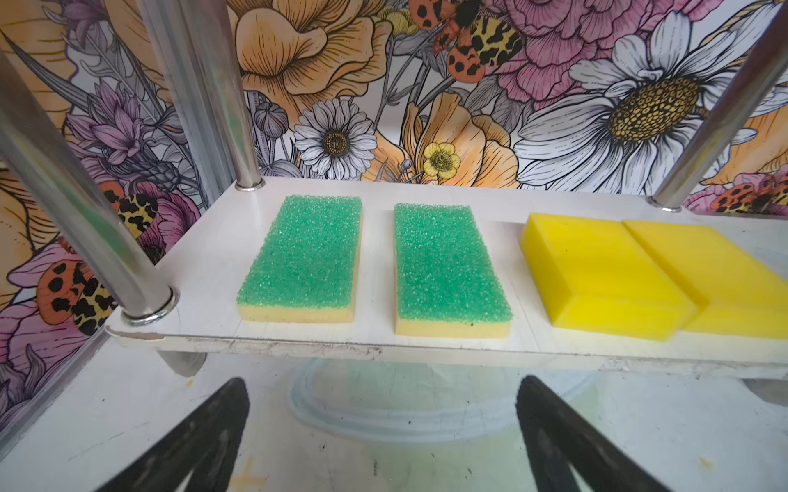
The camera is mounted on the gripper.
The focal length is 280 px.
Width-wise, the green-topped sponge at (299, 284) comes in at 68 mm.
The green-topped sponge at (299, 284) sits 172 mm from the camera.
